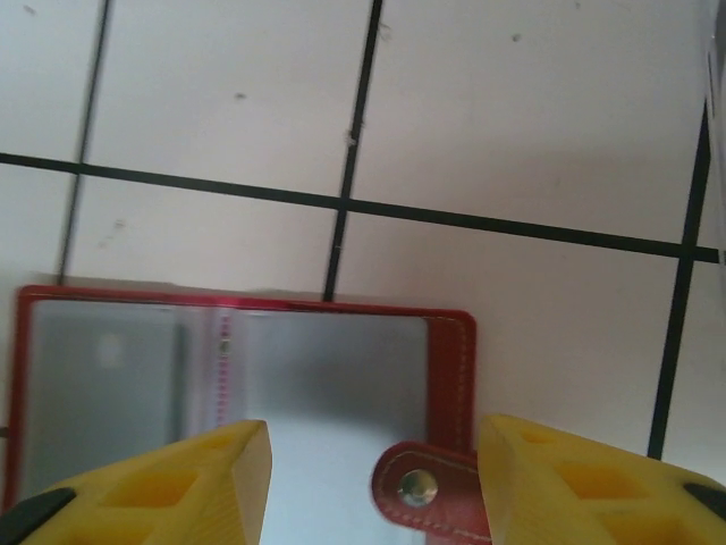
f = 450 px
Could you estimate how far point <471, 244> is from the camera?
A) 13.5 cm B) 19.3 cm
A)
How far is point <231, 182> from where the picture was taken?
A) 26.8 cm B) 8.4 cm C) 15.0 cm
C)
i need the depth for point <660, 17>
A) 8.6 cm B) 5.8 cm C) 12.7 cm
C)
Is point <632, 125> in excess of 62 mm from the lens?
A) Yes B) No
A)
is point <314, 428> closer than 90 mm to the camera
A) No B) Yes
A)
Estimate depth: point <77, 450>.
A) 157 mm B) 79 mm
A)
